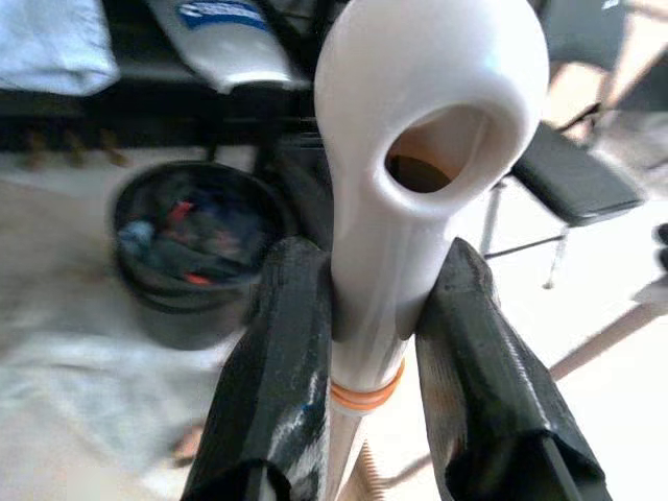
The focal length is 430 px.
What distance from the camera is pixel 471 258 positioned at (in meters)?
0.09

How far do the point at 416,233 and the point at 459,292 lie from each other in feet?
0.05

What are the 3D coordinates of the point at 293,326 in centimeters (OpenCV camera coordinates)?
(-0.7, 1.3, 6.8)

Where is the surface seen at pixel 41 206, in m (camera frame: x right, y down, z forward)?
(-0.618, -0.083, 0.876)

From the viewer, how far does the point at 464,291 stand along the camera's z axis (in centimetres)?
7.5

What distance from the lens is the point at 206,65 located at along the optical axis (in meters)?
0.60

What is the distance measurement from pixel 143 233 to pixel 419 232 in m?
0.64

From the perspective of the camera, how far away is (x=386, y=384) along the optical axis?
111 millimetres

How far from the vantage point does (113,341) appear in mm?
791

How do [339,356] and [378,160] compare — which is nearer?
[378,160]

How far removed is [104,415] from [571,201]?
989 mm

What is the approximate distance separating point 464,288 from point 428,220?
0.059 ft

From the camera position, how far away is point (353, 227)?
70 millimetres

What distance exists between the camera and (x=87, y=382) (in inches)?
28.77

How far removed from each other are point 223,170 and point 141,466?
51.3cm

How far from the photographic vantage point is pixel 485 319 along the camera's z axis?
0.07 meters

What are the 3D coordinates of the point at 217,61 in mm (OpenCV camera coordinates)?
(-173, -266, 607)

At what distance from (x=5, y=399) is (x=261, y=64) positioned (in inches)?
26.30

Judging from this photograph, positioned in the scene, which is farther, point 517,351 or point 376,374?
point 376,374

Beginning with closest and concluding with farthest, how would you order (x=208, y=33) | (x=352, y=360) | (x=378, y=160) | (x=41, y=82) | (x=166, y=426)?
(x=378, y=160)
(x=352, y=360)
(x=41, y=82)
(x=208, y=33)
(x=166, y=426)

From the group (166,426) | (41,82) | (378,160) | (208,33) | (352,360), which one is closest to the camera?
(378,160)

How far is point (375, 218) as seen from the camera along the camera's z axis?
0.07 meters
